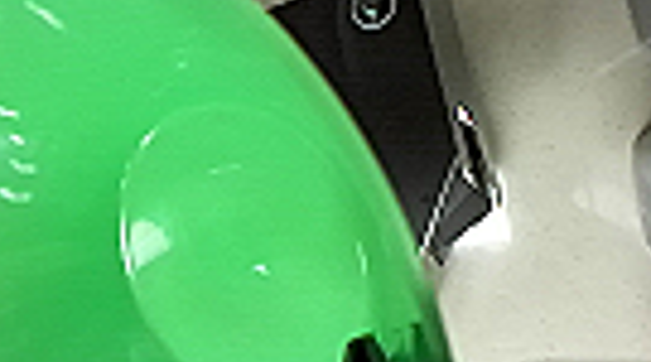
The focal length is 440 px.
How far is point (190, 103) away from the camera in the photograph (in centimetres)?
16.4

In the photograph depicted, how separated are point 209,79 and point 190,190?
4.4 centimetres

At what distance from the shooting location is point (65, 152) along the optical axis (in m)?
0.166

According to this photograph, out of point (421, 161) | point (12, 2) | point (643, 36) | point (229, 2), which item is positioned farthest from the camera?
point (643, 36)

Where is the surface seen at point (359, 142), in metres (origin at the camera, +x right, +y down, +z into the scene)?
(0.009, -0.010, 0.115)

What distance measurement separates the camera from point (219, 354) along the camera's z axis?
0.577ft

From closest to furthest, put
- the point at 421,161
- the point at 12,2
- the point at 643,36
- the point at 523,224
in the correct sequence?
1. the point at 12,2
2. the point at 421,161
3. the point at 643,36
4. the point at 523,224

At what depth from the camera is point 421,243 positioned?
51.0 centimetres

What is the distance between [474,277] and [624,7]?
1.608 ft

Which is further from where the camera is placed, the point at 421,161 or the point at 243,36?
the point at 421,161

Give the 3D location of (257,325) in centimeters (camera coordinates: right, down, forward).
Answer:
(-2.6, 5.6, 17.1)

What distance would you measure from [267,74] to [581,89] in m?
0.705

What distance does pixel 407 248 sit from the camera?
0.121m

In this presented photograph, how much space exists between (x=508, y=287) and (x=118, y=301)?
0.716 meters

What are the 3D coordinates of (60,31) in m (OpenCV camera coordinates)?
(-0.096, -0.054, 0.152)

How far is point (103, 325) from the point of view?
17.5 cm

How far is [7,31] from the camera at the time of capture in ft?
0.491

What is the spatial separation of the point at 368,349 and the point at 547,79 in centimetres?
71.8

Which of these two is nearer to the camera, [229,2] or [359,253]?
[229,2]

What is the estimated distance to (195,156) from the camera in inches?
6.63

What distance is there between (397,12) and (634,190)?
485mm

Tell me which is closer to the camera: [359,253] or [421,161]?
[359,253]

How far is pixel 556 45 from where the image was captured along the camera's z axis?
2.315ft
